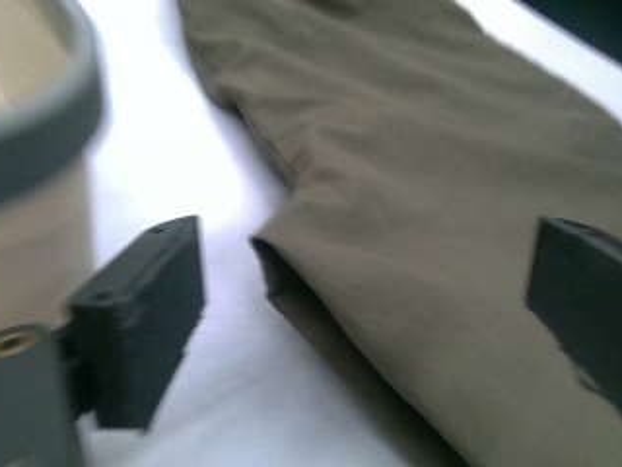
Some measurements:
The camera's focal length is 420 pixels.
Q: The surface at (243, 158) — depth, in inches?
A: 8.5 inches.
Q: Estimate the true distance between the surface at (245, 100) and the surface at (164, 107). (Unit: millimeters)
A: 43 millimeters.
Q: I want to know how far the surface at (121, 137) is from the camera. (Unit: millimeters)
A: 203 millimeters.
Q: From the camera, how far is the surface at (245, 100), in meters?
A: 0.232 meters.
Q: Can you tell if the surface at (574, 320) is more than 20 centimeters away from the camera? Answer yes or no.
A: No.
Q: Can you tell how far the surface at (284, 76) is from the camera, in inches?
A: 10.0 inches.
